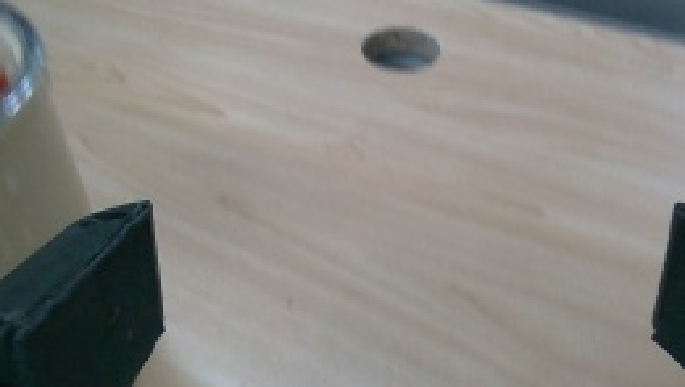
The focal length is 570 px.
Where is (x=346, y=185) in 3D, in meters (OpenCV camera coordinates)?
(0.002, -0.004, 0.281)

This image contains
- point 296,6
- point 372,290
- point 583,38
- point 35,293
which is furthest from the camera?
point 296,6

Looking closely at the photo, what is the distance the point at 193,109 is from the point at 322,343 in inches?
6.43

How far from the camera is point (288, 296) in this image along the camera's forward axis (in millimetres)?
238

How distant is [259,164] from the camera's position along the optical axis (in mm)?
292

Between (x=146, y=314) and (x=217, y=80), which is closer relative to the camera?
(x=146, y=314)

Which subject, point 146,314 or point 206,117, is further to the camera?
point 206,117

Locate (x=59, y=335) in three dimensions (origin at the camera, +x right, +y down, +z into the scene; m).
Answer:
(-0.031, 0.016, 0.064)

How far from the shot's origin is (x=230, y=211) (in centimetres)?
27.0

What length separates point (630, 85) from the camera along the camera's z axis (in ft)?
1.089

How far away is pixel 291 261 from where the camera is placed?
0.250 metres

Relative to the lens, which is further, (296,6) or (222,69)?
(296,6)

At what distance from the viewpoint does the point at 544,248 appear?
253mm

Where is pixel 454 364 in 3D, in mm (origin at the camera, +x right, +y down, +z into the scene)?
(43, 65, 217)

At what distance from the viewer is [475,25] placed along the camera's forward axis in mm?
380

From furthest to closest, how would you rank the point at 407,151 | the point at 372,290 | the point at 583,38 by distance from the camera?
the point at 583,38, the point at 407,151, the point at 372,290

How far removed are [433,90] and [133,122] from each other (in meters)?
0.170

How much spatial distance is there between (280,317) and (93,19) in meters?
0.272

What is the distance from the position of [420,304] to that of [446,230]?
42 mm

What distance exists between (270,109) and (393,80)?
0.076 meters

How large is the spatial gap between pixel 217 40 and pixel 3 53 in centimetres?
23.4

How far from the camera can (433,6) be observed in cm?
39.6

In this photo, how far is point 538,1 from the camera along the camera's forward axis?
156.5cm
